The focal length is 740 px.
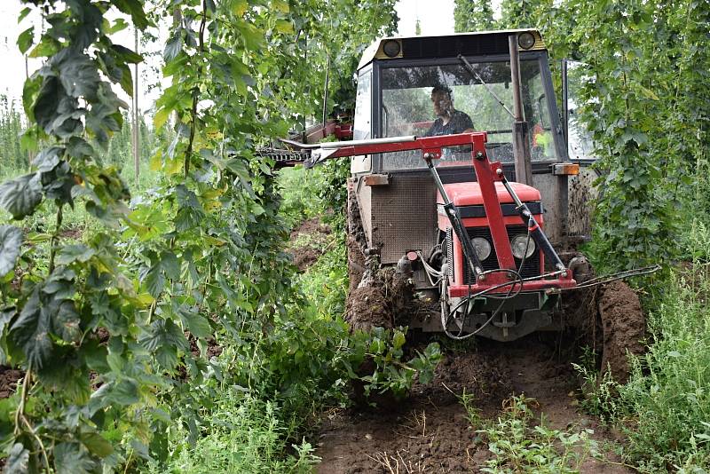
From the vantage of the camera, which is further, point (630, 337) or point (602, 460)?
point (630, 337)

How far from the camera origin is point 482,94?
19.5ft

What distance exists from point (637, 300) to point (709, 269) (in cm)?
278

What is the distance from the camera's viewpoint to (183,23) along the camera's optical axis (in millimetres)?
2799

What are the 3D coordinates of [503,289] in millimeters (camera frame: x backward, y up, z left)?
(-4879, -349, -983)

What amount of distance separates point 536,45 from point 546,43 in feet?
6.03

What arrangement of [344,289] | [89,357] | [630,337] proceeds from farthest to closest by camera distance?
[344,289], [630,337], [89,357]

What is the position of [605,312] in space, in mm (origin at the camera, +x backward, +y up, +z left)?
(-5250, -540, -1783)

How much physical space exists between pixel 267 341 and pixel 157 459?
1.87 meters

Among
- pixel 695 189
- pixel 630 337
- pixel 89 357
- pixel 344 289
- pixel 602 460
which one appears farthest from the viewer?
pixel 695 189

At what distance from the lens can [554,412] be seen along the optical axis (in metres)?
5.14

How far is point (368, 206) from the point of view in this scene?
6.03 meters

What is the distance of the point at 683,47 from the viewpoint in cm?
980

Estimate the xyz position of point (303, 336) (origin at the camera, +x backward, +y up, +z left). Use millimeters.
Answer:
(-5027, -680, 354)

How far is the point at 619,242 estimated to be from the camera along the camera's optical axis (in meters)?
6.33

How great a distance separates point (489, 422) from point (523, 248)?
122 cm

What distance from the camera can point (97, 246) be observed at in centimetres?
204

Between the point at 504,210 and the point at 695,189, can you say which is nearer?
the point at 504,210

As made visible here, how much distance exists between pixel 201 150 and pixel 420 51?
330 cm

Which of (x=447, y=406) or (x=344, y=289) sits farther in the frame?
(x=344, y=289)

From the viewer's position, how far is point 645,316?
18.6 feet

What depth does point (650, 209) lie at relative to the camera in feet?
20.4

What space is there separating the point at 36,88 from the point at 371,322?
3.62 m
